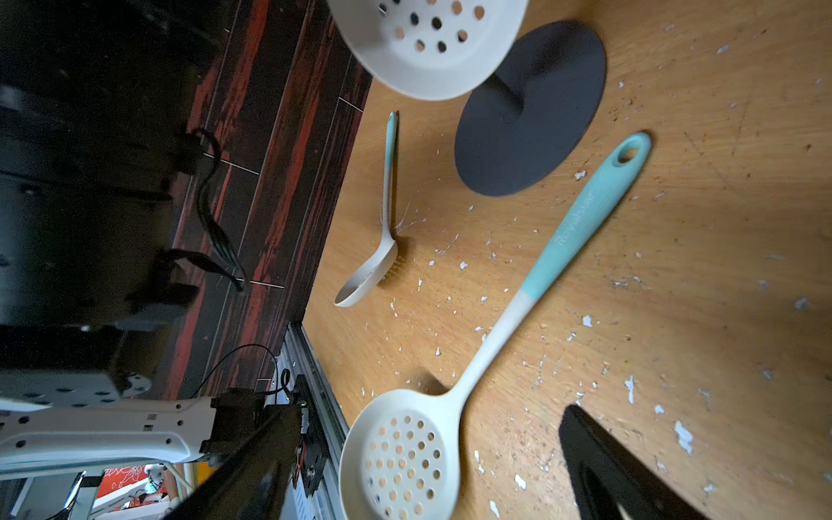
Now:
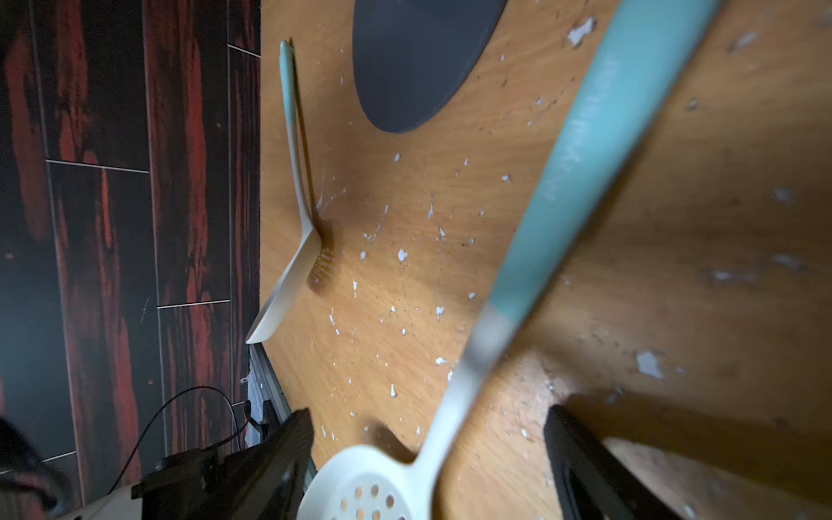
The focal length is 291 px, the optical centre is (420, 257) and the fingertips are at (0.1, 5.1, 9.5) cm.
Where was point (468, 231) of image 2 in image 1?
[510, 255]
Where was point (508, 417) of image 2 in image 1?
[520, 356]
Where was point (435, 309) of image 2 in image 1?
[480, 298]
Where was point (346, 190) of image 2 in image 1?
[426, 219]
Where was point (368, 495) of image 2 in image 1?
[402, 423]
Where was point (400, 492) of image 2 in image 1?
[429, 418]
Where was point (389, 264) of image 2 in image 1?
[452, 269]
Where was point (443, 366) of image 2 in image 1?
[480, 331]
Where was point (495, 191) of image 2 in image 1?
[529, 237]
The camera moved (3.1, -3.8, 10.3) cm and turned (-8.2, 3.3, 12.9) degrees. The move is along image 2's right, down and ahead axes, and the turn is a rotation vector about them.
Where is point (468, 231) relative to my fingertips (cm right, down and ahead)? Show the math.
Match in image 1: (510, 255)
Lens distortion: small
Without the rotation = (510, 255) rotated by (8.2, -3.3, -12.9) degrees = (486, 195)
Parallax in y = 195 − 231 = -36 px
Pixels from centre = 195 − 257 = -62 px
Depth = (focal length × move down − pixels from centre × move ahead) / parallax = (291 × (-3.8) − (-62) × 10.3) / (-36) = (-1105.8 − (-638.6)) / (-36) = -467.2 / (-36) = 13.0 cm
Right of the camera = (x − centre x) × depth / focal length = (468 − 420) × 13.0 / 291 = 2.1 cm
Down from the camera = (y − centre y) × depth / focal length = (231 − 257) × 13.0 / 291 = -1.2 cm
Offset = (right, down, depth) − fingertips = (2.1, -1.2, 13.0) − (0.1, 5.1, 9.5) = (2.0, -6.3, 3.5) cm
Would the fingertips close on that exact spot? no
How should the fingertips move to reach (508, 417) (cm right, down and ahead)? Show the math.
Match in image 1: (520, 356)
Lens distortion: small
Without the rotation = (520, 356) rotated by (8.2, -3.3, -12.9) degrees = (513, 289)
Parallax in y = 289 − 417 = -128 px
Pixels from centre = 289 − 257 = 32 px
Depth = (focal length × move down − pixels from centre × move ahead) / parallax = (291 × (-3.8) − 32 × 10.3) / (-128) = (-1105.8 − 329.6) / (-128) = -1435.4 / (-128) = 11.2 cm
Right of the camera ≈ 3.4 cm
Down from the camera ≈ 5.8 cm
Offset = (right, down, depth) − fingertips = (3.4, 5.8, 11.2) − (0.1, 5.1, 9.5) = (3.3, 0.7, 1.7) cm
Would the fingertips close on that exact spot? maybe
